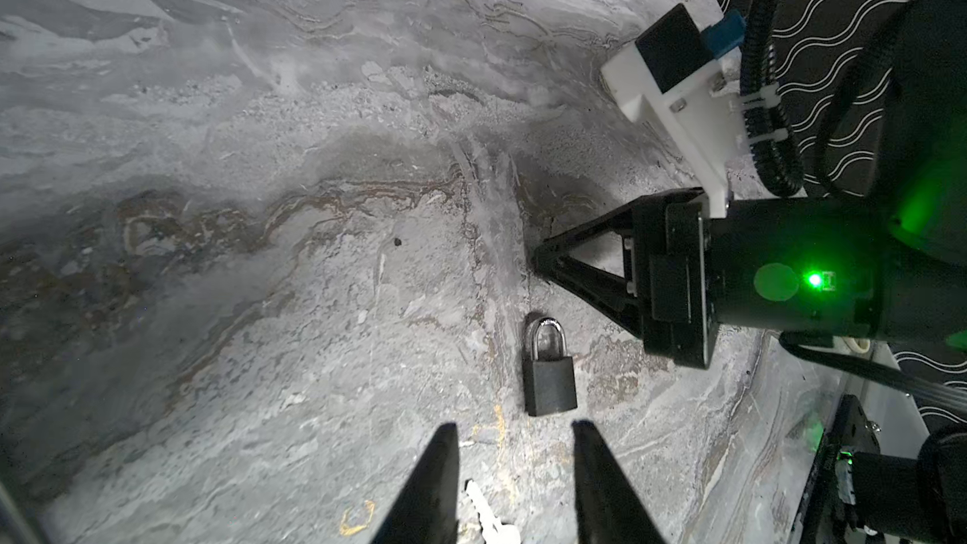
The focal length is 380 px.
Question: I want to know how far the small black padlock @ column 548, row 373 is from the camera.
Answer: about 222 mm

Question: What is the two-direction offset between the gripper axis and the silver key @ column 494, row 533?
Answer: left: 12 mm, down: 130 mm

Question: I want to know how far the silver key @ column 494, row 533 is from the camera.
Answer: about 194 mm

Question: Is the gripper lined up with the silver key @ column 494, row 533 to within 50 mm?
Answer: nope

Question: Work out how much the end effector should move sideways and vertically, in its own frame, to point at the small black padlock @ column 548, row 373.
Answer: right: 18 mm, down: 84 mm

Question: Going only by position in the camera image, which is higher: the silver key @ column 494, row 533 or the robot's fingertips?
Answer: the robot's fingertips

